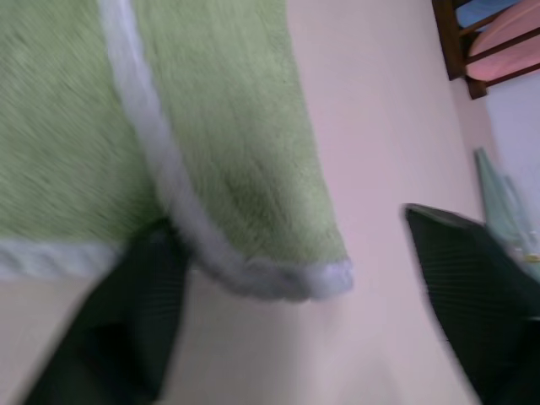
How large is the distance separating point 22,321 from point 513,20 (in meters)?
0.563

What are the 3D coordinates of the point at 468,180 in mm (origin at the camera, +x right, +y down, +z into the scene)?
(260, -28, 424)

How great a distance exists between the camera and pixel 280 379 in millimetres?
123

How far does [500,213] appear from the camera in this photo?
0.456 meters

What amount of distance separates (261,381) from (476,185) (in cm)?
44.9

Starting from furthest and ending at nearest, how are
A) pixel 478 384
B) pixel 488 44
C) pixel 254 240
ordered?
pixel 488 44 → pixel 254 240 → pixel 478 384

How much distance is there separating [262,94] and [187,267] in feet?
0.258

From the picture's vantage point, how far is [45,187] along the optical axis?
0.246ft

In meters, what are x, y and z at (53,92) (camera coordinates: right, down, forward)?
(-0.052, -0.027, 0.080)

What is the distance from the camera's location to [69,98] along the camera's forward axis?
0.270ft

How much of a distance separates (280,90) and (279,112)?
0.013 m

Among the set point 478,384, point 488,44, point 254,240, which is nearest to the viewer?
point 478,384

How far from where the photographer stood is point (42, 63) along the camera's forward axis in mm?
80

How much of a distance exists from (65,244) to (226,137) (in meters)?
0.055

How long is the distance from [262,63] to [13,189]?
10.1 cm

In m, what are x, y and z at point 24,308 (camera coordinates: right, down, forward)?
(-0.054, 0.024, 0.074)

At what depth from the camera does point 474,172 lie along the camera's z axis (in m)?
0.459

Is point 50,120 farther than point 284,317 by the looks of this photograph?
No

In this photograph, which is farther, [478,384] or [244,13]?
[244,13]

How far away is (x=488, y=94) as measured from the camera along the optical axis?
1.835 ft

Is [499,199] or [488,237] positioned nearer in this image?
[488,237]

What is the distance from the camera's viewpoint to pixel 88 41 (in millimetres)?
87

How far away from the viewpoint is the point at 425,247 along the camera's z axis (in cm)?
9.0
